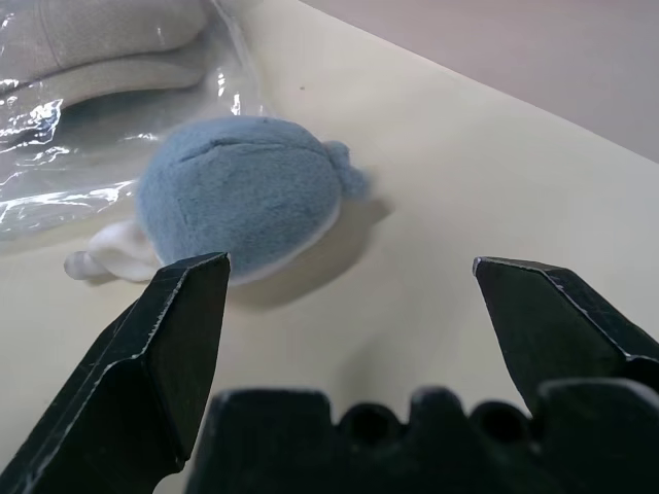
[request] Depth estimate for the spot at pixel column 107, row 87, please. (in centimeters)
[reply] 23.0
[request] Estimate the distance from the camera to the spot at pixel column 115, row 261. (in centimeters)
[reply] 17.6
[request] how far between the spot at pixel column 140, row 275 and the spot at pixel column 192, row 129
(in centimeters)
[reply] 6.8
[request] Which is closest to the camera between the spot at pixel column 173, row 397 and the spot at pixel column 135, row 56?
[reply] spot at pixel column 173, row 397
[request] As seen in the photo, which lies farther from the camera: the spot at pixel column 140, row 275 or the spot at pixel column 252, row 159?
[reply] spot at pixel column 140, row 275
